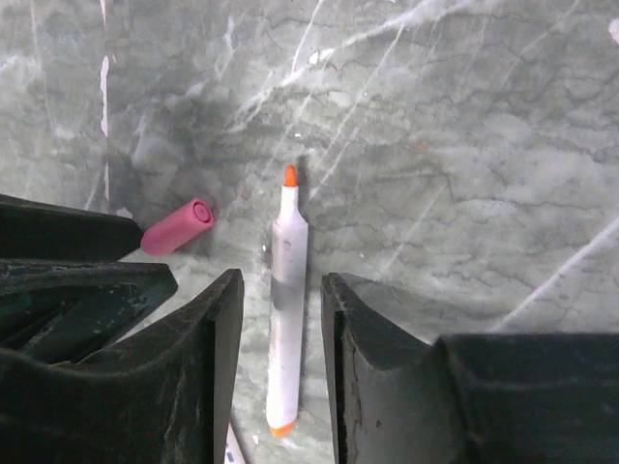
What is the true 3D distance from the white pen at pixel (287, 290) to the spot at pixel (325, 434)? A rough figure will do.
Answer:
0.07 m
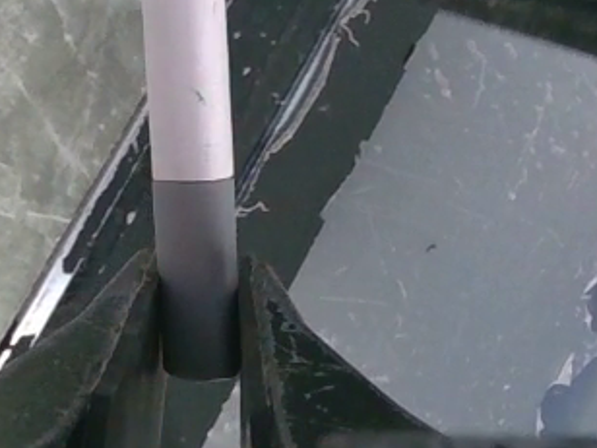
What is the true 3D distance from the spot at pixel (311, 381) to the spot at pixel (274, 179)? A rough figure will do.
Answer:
0.29 m
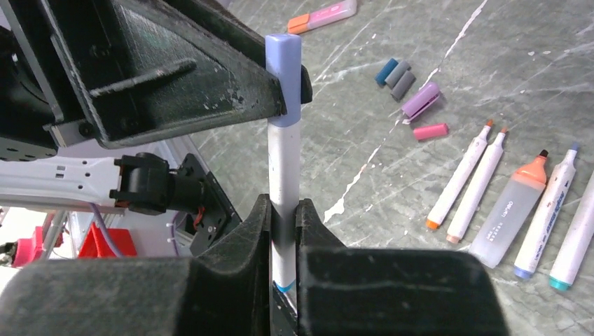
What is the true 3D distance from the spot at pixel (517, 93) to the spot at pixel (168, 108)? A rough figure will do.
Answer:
0.29 m
